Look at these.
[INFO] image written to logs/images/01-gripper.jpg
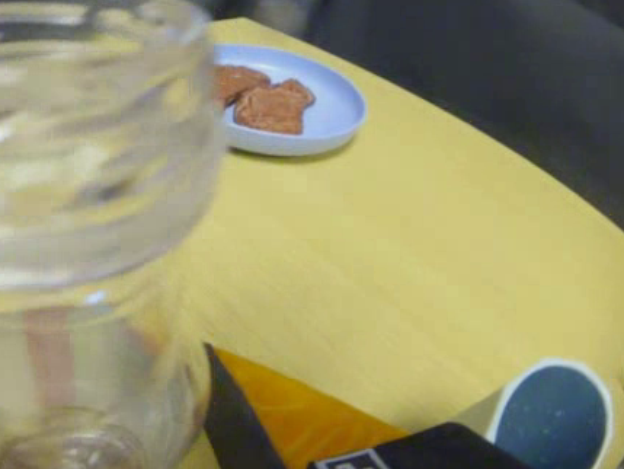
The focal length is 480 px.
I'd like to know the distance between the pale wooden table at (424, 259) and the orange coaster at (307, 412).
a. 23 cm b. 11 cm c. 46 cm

a

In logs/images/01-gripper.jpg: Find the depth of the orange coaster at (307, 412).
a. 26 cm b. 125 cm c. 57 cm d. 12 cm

d

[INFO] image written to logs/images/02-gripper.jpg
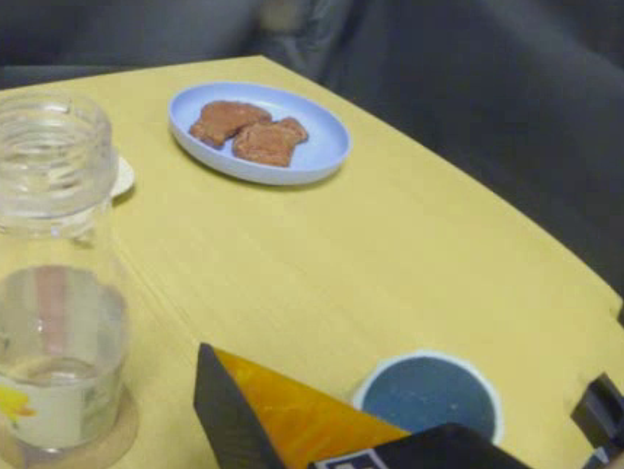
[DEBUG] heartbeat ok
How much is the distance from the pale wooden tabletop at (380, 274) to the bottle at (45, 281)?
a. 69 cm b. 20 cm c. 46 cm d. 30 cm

d

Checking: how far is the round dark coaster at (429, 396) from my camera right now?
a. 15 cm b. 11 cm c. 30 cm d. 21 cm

d

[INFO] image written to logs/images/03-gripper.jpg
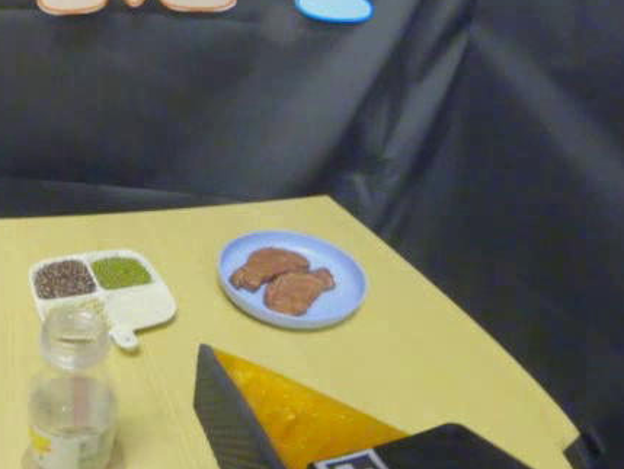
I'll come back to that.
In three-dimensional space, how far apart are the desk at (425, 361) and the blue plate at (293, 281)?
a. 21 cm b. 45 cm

a

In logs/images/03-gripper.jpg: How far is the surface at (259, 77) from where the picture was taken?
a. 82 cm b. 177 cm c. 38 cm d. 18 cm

a

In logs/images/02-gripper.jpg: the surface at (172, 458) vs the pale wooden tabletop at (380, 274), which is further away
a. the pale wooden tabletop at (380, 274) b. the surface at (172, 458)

a

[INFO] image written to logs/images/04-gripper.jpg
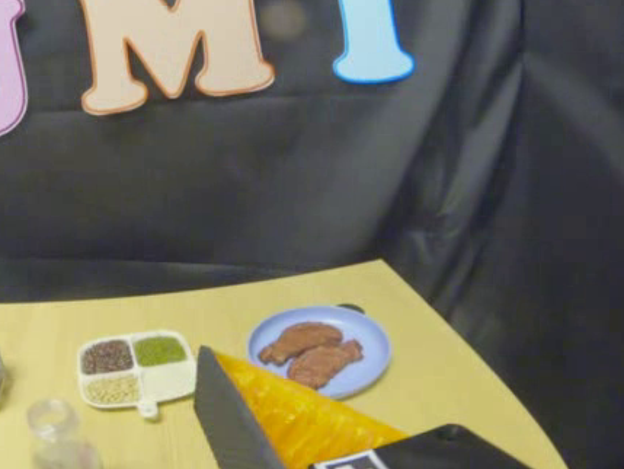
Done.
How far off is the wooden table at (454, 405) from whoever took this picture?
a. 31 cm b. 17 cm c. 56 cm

c

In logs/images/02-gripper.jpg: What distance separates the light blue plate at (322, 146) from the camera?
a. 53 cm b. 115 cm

a

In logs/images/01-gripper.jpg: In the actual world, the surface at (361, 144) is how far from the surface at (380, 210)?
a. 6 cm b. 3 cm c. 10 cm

c

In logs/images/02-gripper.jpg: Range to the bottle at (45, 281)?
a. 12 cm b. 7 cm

a

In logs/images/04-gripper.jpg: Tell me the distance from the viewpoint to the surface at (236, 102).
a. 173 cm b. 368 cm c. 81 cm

c

